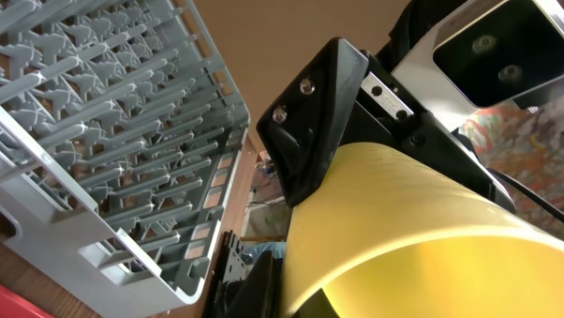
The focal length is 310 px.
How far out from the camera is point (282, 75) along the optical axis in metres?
0.71

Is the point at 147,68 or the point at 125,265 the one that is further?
the point at 147,68

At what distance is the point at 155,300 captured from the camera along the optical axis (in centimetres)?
31.8

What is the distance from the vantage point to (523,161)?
2563mm

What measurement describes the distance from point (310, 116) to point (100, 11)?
45.3 cm

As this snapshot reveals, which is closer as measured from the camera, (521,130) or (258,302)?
(258,302)

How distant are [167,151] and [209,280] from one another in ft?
0.78

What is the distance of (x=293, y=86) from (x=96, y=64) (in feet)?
1.23

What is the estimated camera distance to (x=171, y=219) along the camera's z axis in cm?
44.7

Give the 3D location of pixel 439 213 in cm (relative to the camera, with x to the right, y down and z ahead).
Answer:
(3.2, 1.1, 6.0)

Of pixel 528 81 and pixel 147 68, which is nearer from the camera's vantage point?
pixel 528 81

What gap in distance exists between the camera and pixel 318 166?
0.11 meters

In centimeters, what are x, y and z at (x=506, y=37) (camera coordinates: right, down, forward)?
(9.7, -5.2, 12.8)

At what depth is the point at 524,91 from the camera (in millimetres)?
139

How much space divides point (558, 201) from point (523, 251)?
319.8 centimetres

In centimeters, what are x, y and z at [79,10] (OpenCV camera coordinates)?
(-27.1, -19.8, 40.2)

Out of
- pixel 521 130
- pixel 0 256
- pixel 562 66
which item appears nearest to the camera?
pixel 562 66

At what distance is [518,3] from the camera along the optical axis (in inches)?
4.69

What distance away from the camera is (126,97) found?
441 mm

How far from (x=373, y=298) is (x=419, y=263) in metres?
0.02

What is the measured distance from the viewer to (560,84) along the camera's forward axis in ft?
0.43

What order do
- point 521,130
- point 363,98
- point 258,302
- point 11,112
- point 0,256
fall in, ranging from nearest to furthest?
1. point 258,302
2. point 363,98
3. point 0,256
4. point 11,112
5. point 521,130

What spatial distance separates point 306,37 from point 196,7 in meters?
0.23
